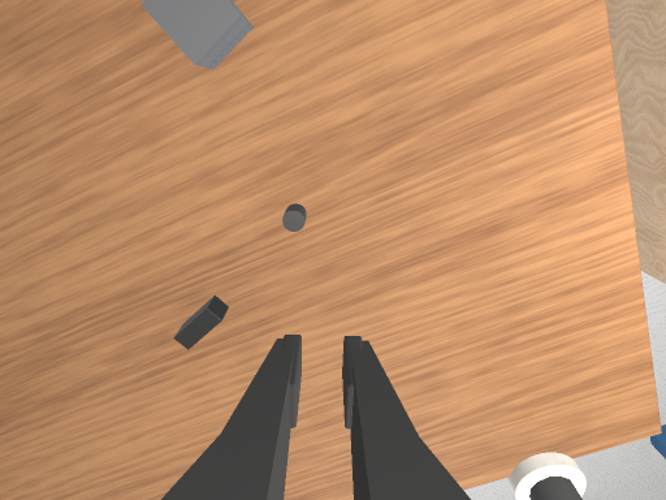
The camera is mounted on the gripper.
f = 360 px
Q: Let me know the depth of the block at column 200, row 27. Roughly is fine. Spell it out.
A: Ten inches.
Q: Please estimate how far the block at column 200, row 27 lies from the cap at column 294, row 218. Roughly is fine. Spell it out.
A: Six inches.
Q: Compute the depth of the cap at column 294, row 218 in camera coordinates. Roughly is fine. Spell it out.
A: Thirteen inches.
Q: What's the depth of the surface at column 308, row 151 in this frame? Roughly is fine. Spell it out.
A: Thirteen inches.
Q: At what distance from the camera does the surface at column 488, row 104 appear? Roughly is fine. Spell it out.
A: Twelve inches.
